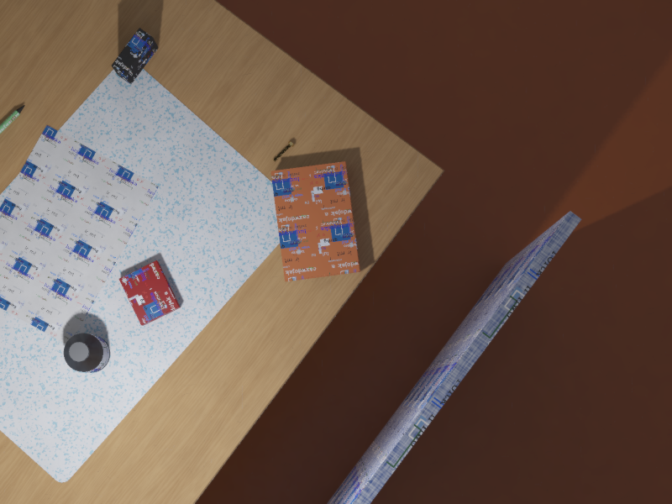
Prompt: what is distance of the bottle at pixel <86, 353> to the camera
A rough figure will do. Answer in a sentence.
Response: The distance between the camera and the bottle at pixel <86, 353> comes out to 2.8m.

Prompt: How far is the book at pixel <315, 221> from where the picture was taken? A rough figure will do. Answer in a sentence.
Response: Measured from the camera, the book at pixel <315, 221> is 3.0m away.

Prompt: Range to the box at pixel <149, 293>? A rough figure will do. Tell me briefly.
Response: The depth at the box at pixel <149, 293> is 3.0m.

